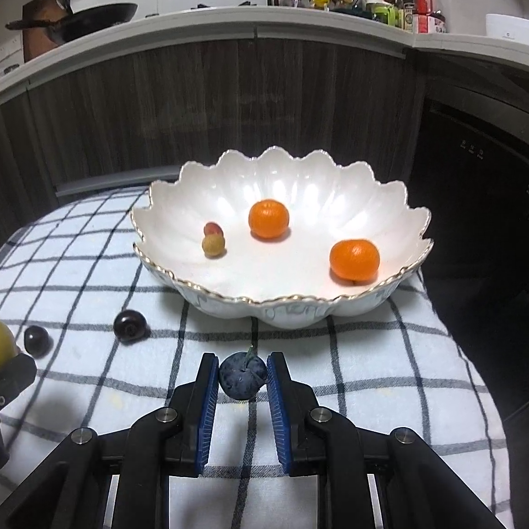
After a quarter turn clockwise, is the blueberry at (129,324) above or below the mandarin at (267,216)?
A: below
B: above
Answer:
B: above
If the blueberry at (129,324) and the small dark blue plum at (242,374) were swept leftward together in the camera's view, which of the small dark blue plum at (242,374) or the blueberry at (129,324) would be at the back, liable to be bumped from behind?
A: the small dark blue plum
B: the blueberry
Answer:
A: the small dark blue plum
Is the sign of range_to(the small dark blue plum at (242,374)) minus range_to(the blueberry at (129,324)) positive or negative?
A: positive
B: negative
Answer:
B: negative
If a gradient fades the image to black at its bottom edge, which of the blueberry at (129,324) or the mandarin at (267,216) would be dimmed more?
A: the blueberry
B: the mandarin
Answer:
A: the blueberry
